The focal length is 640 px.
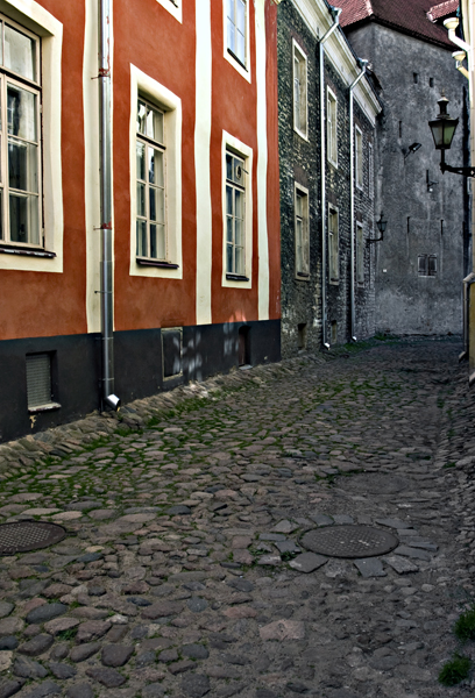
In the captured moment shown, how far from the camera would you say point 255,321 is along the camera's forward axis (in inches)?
455

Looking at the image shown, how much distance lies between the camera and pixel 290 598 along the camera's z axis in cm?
301

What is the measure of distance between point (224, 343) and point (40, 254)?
4795mm

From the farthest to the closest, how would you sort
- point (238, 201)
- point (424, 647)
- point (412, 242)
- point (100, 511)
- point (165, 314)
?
point (412, 242)
point (238, 201)
point (165, 314)
point (100, 511)
point (424, 647)

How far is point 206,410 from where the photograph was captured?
806 centimetres

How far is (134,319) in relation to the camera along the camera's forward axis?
24.0ft

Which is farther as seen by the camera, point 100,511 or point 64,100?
point 64,100

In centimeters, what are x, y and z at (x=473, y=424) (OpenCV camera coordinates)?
(240, 76, 658)

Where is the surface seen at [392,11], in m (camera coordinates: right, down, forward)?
(6.26, -13.63, 25.68)

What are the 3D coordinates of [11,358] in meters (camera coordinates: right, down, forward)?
(-1.88, 0.08, 5.26)

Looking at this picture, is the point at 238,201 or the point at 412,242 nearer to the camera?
the point at 238,201

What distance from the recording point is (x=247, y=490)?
467 cm

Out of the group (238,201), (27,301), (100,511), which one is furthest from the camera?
(238,201)

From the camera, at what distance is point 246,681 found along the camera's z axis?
2.33 m

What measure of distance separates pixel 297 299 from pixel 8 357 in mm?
9684

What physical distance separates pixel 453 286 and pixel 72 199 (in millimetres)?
22202

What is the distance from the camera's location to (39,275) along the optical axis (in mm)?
5641

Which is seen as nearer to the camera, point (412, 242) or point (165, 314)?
point (165, 314)

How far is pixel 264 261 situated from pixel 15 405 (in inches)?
292

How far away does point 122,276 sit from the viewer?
23.1 ft

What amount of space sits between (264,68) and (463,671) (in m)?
11.8

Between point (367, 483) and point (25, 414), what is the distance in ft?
9.49

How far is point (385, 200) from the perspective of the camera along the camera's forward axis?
2498cm
